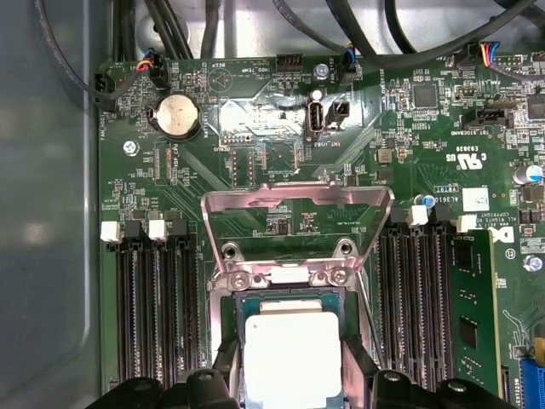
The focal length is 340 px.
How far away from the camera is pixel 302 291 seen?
0.515ft

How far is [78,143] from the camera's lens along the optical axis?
15.2 centimetres

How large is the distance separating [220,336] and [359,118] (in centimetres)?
12.6

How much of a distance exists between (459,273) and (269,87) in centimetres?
12.5

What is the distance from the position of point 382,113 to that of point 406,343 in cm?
11.2

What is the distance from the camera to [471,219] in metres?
0.144

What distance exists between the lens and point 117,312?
0.157 m

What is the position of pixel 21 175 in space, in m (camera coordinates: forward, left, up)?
(0.116, 0.086, 0.011)

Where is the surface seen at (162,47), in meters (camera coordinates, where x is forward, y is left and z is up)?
(0.182, 0.059, 0.087)

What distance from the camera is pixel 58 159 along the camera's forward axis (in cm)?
13.7

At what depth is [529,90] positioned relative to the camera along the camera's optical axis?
170 mm

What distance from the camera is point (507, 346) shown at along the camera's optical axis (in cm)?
16.3

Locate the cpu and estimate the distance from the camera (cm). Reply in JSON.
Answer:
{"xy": [291, 359], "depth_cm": 15.0}

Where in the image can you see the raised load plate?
(294, 192)

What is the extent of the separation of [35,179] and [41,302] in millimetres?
45

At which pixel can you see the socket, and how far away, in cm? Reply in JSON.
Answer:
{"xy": [281, 274], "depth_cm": 15.7}

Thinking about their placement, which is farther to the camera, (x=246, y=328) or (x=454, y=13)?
(x=454, y=13)

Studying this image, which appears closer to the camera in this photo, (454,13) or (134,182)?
(134,182)

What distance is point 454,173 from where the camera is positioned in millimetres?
167
